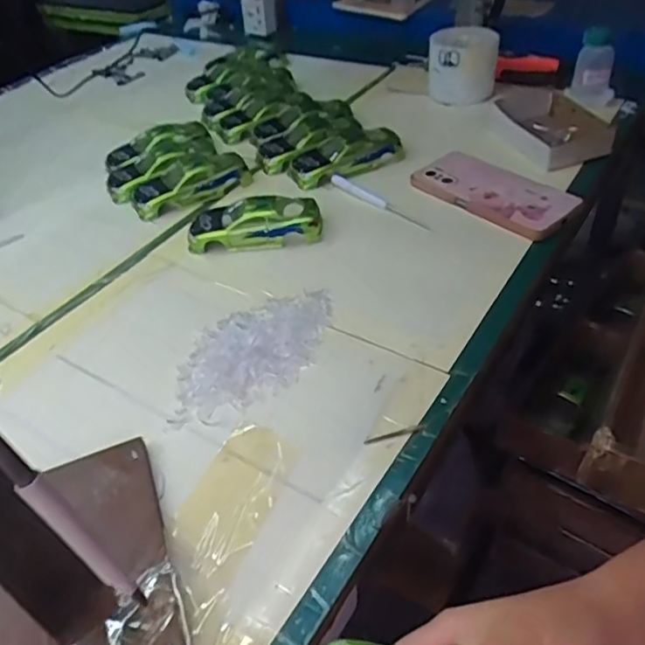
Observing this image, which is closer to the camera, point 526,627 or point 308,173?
point 526,627

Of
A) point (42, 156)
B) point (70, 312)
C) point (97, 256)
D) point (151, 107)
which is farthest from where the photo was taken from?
point (151, 107)

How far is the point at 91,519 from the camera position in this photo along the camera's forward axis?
1.167 feet

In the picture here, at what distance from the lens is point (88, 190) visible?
678mm

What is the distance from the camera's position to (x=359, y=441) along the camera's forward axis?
1.295 ft

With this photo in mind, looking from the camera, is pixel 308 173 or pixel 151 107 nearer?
pixel 308 173

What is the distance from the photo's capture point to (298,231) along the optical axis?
1.797ft

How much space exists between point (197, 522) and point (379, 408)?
0.464 ft

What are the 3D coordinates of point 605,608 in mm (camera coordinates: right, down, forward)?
(124, 126, 262)

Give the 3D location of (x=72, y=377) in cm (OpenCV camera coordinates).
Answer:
(-19.2, 4.2, 45.9)

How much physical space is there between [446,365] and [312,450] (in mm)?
119

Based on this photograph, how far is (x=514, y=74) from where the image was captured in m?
0.713

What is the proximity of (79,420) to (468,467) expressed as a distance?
0.561 metres

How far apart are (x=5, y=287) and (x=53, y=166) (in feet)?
0.770

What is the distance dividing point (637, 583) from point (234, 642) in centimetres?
20.0

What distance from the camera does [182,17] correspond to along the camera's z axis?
3.506 feet

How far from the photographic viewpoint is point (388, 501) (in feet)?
1.190

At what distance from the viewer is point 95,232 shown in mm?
617

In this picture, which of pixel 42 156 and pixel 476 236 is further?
pixel 42 156

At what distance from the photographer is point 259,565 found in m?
0.339

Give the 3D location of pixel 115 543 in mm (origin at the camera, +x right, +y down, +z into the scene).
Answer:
(-119, 128, 344)

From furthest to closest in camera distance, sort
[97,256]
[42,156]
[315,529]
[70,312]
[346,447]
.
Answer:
[42,156] → [97,256] → [70,312] → [346,447] → [315,529]

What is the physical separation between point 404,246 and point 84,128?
0.489 meters
